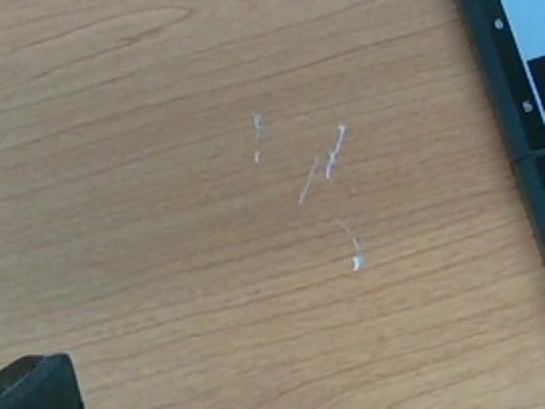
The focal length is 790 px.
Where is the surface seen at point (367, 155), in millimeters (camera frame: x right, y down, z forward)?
(35, -18, 283)

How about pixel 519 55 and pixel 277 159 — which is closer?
pixel 519 55

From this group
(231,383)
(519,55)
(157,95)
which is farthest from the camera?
(157,95)

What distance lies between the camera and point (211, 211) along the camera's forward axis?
0.294 m

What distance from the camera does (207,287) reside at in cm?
28.9

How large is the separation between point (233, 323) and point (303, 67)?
0.097 m

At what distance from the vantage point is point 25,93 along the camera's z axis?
321 mm

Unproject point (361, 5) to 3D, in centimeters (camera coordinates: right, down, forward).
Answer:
(3.4, -7.6, 29.3)

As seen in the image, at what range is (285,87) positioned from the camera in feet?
0.968

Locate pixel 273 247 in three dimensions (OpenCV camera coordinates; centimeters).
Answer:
(0.1, 1.5, 28.6)

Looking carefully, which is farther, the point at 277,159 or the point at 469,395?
the point at 277,159

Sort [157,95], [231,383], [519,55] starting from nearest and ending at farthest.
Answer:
[519,55]
[231,383]
[157,95]

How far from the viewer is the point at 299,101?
0.293m

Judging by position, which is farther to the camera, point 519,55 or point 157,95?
point 157,95

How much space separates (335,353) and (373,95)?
0.305ft

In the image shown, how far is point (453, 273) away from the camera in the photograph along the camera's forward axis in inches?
10.57

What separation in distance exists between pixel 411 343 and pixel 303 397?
41 millimetres

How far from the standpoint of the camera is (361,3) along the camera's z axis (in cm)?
29.4

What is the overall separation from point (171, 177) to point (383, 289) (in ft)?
0.293

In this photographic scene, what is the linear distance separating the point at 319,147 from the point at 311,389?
85mm

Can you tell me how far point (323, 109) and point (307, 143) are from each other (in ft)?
0.046

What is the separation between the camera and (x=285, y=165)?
0.290 m

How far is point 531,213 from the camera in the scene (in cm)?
25.0
